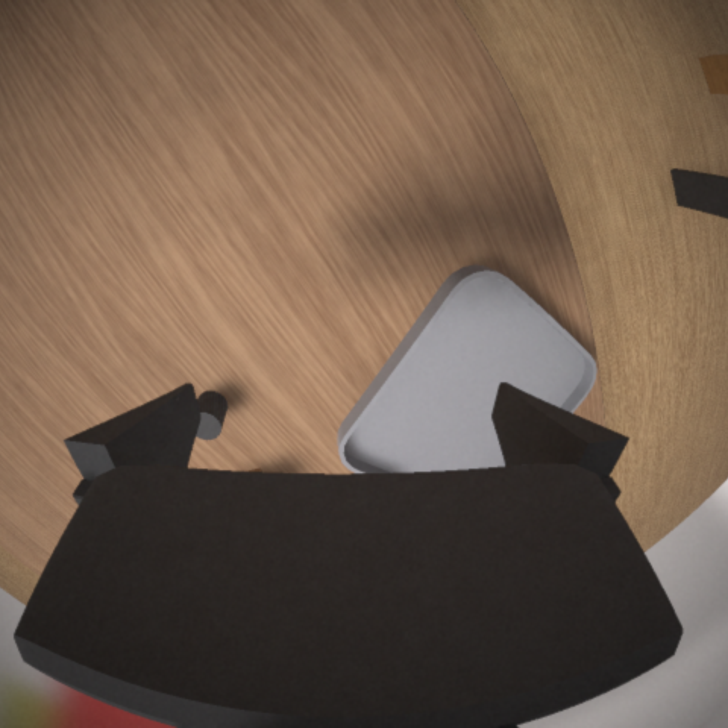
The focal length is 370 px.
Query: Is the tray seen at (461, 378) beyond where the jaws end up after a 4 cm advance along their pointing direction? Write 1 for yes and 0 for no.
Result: 1
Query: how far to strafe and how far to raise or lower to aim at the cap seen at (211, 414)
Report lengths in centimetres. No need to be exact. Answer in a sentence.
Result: For a straight-on approach to the cap seen at (211, 414), shift the end effector 7 cm to the left and 5 cm down.
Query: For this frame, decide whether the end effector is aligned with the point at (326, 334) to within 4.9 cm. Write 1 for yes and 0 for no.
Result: 1
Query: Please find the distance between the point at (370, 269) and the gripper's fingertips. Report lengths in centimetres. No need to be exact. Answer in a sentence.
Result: Measured from the fingertips, the point at (370, 269) is 10 cm away.
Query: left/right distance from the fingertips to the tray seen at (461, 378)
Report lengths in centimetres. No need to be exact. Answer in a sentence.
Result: Centering the tool tip on the tray seen at (461, 378) calls for a sideways translation of 7 cm to the right.
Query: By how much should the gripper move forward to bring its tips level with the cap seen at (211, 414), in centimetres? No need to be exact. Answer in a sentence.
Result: The fingertips would draw level with the cap seen at (211, 414) after a forward move of 6 cm.
